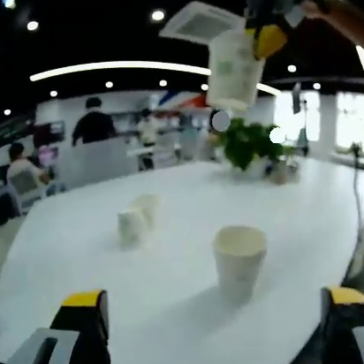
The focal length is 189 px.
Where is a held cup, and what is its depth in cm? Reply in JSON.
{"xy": [233, 69], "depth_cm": 15.2}
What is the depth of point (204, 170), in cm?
111.1
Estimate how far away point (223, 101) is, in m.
0.174
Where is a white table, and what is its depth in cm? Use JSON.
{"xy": [84, 259], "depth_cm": 34.1}
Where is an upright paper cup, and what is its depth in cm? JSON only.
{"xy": [239, 260], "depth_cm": 21.6}
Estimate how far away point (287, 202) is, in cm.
61.9
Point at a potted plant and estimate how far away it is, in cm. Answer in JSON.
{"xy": [250, 147], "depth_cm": 79.1}
